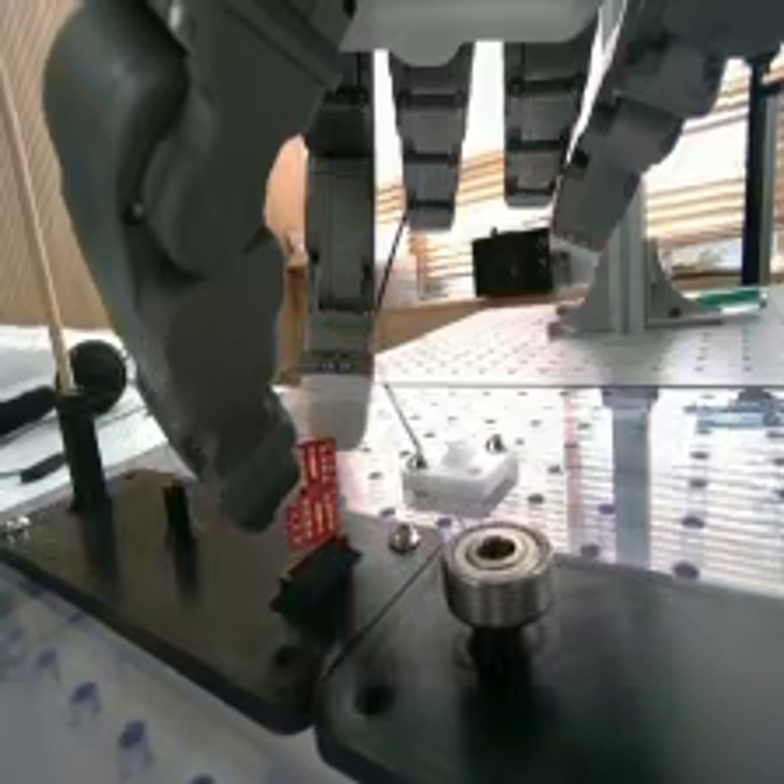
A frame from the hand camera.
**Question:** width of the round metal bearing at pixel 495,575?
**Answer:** about 21 mm

